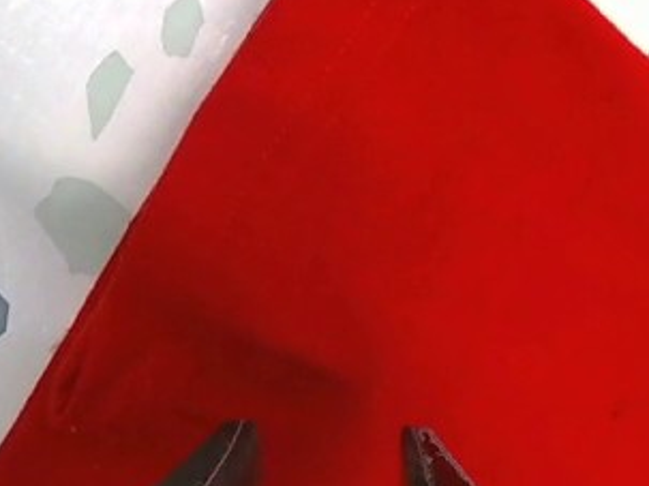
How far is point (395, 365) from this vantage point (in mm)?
172

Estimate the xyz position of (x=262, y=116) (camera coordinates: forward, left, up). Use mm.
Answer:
(155, 11, 23)

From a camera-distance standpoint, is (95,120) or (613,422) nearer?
(95,120)

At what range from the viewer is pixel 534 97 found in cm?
16.4

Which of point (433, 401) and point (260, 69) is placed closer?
point (260, 69)

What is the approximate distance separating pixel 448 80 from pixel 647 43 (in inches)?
1.86

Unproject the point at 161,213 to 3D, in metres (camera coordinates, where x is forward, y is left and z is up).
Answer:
(0.155, 0.029, 0.005)

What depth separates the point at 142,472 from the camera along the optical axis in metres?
0.163

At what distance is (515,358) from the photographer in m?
0.177

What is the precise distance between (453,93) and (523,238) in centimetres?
3.4

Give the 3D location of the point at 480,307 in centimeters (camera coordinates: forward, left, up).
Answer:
(17.3, -3.3, -1.4)

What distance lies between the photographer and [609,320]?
0.589ft

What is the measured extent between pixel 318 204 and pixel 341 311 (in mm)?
22

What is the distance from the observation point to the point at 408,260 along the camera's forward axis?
0.168m

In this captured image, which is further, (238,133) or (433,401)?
(433,401)

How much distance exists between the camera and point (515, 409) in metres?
0.179

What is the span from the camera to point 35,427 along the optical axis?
0.519ft

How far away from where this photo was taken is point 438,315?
0.563 feet

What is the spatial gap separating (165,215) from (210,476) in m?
0.059

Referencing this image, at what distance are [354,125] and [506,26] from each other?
0.113 ft
